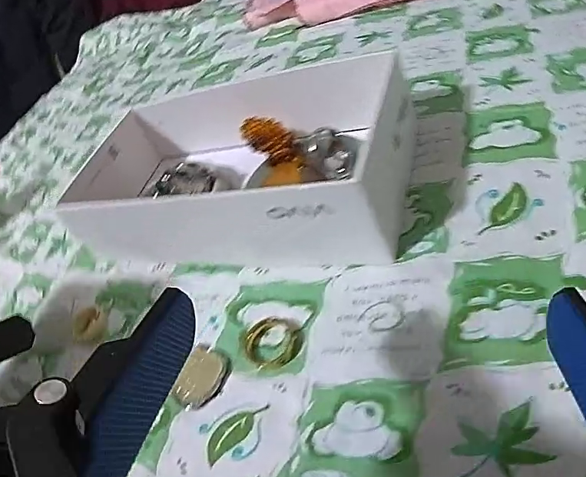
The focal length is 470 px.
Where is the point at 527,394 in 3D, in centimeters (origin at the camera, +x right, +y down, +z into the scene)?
(6.9, 5.0, 12.7)

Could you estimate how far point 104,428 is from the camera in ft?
0.250

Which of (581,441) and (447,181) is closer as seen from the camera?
(581,441)

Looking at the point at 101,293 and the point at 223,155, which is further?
the point at 223,155

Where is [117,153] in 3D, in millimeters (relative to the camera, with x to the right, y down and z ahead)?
(-115, -51, 289)

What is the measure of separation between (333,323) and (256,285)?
4.5 cm

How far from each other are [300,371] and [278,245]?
5.5cm

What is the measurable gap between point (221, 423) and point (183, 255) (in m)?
0.092

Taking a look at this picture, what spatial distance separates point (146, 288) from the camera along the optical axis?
0.783 ft

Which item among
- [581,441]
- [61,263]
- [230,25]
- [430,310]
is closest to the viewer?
[581,441]

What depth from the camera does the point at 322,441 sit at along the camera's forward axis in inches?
5.80

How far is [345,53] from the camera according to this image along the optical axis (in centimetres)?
32.9

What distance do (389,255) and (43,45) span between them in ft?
3.149

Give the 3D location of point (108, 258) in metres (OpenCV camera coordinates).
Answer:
(-0.110, 0.014, 0.266)

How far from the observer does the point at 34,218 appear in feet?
1.161

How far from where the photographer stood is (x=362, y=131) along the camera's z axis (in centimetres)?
25.1

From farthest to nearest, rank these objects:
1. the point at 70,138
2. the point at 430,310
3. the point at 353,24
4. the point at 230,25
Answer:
the point at 230,25
the point at 70,138
the point at 353,24
the point at 430,310

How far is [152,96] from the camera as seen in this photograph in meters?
0.423

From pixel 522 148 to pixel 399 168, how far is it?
59mm

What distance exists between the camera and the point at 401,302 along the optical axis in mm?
170

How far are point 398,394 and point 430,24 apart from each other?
0.272 meters

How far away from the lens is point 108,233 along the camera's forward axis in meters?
0.241

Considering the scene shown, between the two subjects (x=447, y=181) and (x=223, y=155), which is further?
(x=223, y=155)
